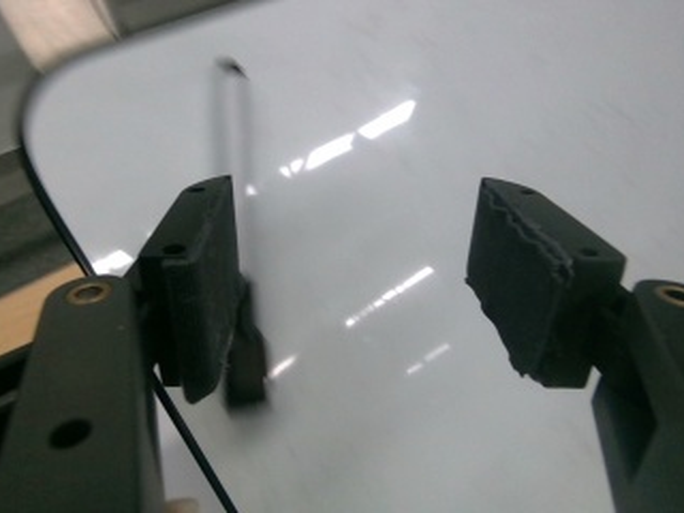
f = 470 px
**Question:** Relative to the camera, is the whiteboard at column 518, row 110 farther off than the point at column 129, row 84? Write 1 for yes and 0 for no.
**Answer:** 1

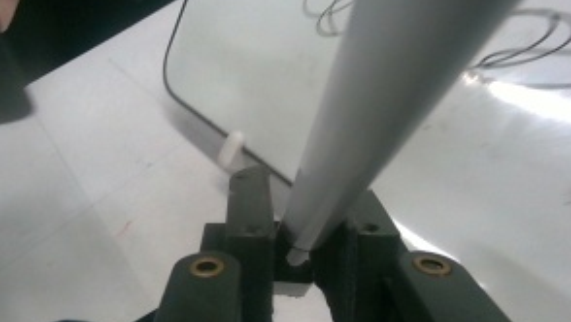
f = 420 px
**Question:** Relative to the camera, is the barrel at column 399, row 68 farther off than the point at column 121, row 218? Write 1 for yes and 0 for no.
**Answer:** 0

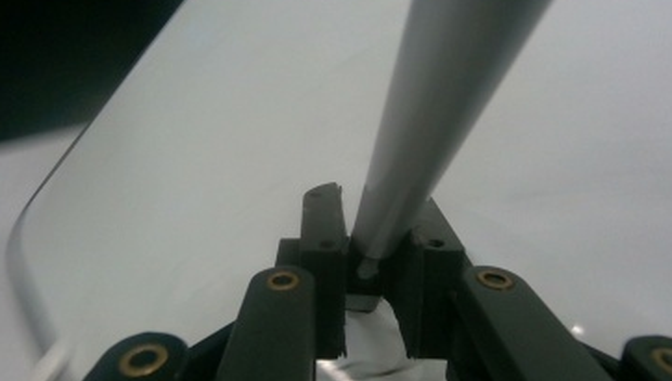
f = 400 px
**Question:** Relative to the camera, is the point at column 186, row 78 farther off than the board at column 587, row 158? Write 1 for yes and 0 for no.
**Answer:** 1

